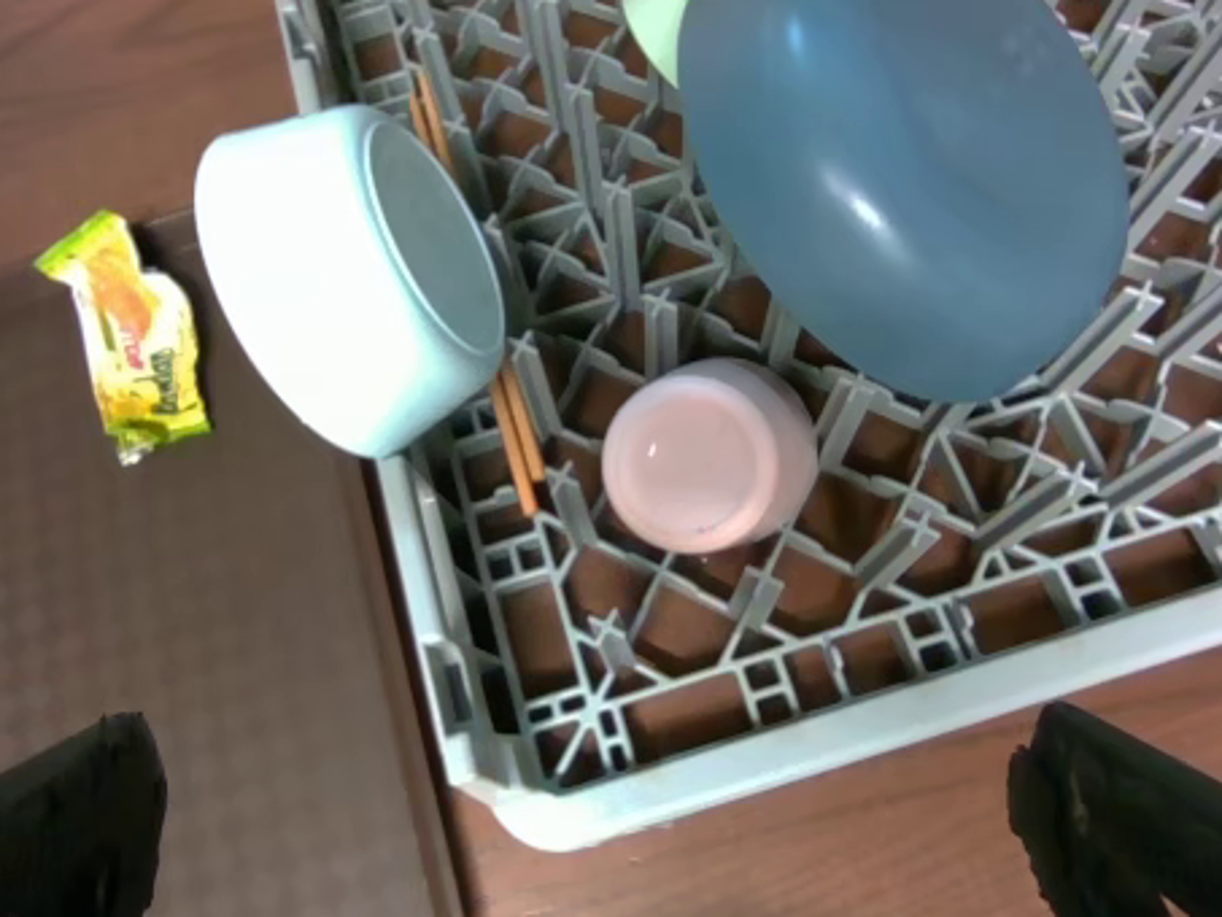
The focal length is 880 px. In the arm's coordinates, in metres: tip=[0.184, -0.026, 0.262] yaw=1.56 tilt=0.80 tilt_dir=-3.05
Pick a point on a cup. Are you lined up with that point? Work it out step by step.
Cup: pixel (710, 438)
Spot straight below the gripper: (647, 796)
Error right in the picture ≈ 0.026 m
Error up in the picture ≈ 0.107 m
Picture right, in the arm's axes = (cos(yaw), sin(yaw)) = (cos(1.56), sin(1.56)) = (0.011, 1.000)
Picture up, in the arm's axes = (-sin(yaw), cos(yaw)) = (-1.000, 0.011)
Move = error right * picture right + error up * picture up = 0.026 * (0.011, 1.000) + 0.107 * (-1.000, 0.011) = (-0.107, 0.027) m
New position = tip + move = (0.184, -0.026) + (-0.107, 0.027) = (0.077, 0.001) m
Distance to move = sqrt((-0.107)^2 + 0.027^2) = 0.110 m
Lined up (within 0.02 m)? 0.110 >= 0.02, so no
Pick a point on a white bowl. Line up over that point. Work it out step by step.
White bowl: pixel (341, 235)
Spot straight below the gripper: (647, 796)
Error right in the picture ≈ -0.079 m
Error up in the picture ≈ 0.148 m
Picture right, in the arm's axes = (cos(yaw), sin(yaw)) = (cos(1.56), sin(1.56)) = (0.011, 1.000)
Picture up, in the arm's axes = (-sin(yaw), cos(yaw)) = (-1.000, 0.011)
Move = error right * picture right + error up * picture up = -0.079 * (0.011, 1.000) + 0.148 * (-1.000, 0.011) = (-0.149, -0.077) m
New position = tip + move = (0.184, -0.026) + (-0.149, -0.077) = (0.035, -0.103) m
Distance to move = sqrt((-0.149)^2 + (-0.077)^2) = 0.168 m
Lined up before moving (within 0.02 m)? 0.168 >= 0.02, so no
